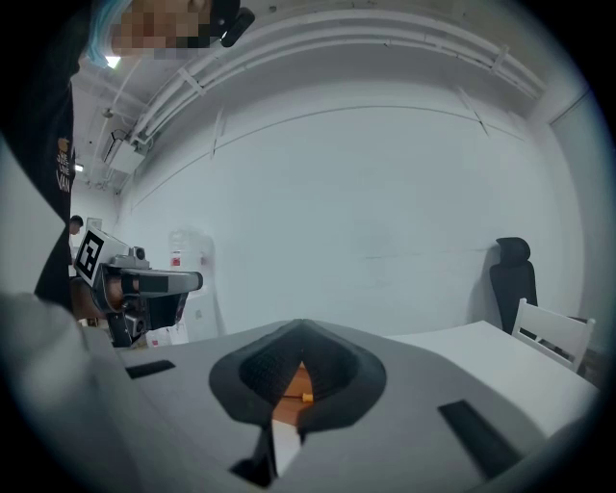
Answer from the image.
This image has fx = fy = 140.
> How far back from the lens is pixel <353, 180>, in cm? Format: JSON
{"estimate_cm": 78.9}
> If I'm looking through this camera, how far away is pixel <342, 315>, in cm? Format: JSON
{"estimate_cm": 76.6}
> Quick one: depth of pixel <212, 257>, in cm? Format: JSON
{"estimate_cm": 102.8}
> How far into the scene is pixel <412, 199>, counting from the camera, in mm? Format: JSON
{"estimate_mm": 702}
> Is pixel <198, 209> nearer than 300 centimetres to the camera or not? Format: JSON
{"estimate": true}
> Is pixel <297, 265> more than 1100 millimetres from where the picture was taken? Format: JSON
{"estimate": false}
